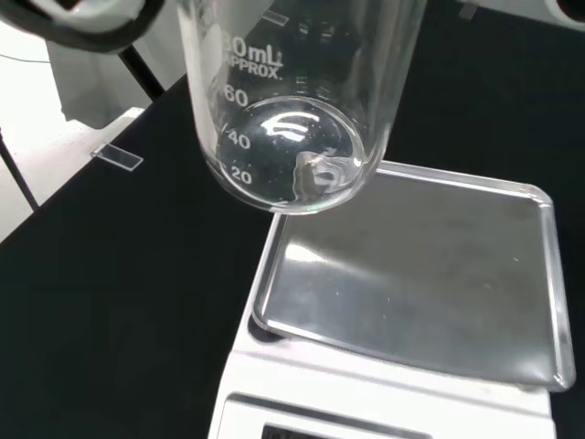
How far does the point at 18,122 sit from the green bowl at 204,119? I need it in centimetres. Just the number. not found
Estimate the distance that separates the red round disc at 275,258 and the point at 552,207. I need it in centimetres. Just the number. no red round disc visible
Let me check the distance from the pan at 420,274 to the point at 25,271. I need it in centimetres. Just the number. 29.5
